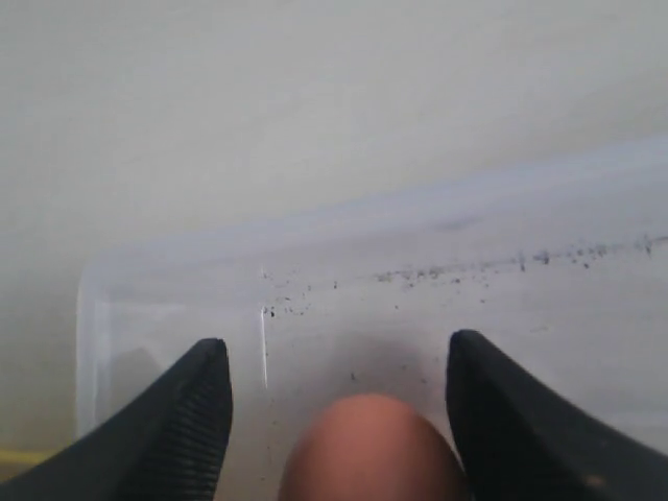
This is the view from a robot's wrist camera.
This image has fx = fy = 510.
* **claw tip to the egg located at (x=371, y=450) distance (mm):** 26
